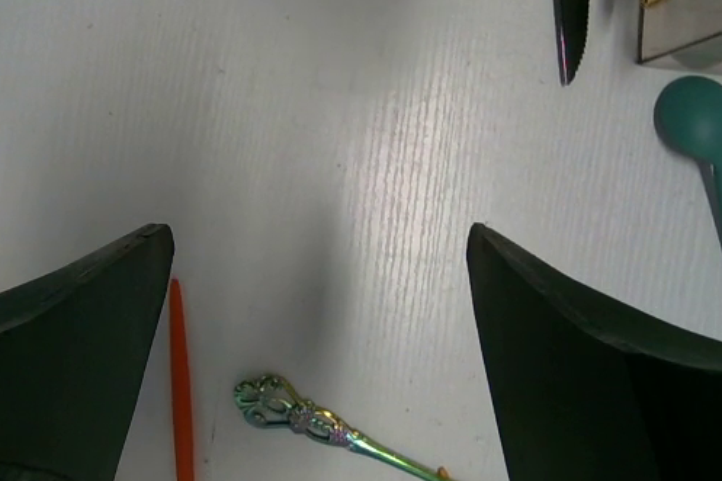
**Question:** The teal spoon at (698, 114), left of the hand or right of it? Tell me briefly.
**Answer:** Confirmed: right.

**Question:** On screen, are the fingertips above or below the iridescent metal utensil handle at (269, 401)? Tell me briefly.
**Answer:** The fingertips appear above the iridescent metal utensil handle at (269, 401) in the camera image.

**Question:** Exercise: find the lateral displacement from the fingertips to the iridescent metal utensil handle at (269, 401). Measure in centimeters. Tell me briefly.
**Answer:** 2.8 centimeters to the left, more or less.

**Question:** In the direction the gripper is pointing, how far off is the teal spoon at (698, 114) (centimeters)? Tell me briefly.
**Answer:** Roughly 12.1 centimeters.

